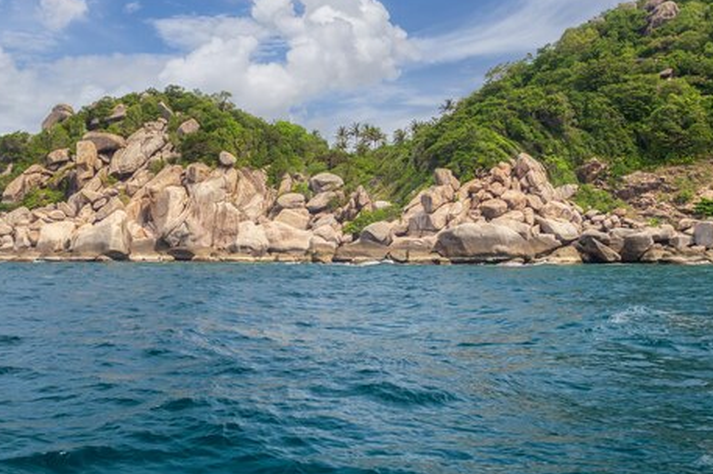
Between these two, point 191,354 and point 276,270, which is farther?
point 276,270

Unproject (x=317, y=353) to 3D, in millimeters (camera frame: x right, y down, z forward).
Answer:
(-782, 2307, 12969)

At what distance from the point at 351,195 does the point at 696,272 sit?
3861cm

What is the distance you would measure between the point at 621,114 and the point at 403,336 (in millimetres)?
60875

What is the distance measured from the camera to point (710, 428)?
7940mm

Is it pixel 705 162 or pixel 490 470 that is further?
pixel 705 162

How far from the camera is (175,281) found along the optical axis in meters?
31.8

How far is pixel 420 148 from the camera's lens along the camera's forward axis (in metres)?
72.6

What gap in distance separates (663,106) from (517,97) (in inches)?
579

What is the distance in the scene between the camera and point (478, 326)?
54.5 feet

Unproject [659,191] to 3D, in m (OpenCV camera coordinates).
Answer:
(26.79, -4.10, 59.43)

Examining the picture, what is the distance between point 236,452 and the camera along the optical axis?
277 inches

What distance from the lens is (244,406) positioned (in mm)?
8782

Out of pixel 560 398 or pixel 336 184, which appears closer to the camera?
pixel 560 398

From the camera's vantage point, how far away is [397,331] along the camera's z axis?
1601 cm

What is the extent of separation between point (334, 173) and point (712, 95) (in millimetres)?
40180

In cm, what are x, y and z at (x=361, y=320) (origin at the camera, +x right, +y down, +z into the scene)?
(12, 230, 1807)

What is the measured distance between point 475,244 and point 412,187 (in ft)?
73.8

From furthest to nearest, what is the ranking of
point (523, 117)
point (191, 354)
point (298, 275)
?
point (523, 117)
point (298, 275)
point (191, 354)

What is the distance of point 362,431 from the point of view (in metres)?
7.93

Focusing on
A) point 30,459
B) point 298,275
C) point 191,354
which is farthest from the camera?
point 298,275

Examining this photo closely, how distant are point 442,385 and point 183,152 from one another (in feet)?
217

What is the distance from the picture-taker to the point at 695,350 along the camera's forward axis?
42.1 ft
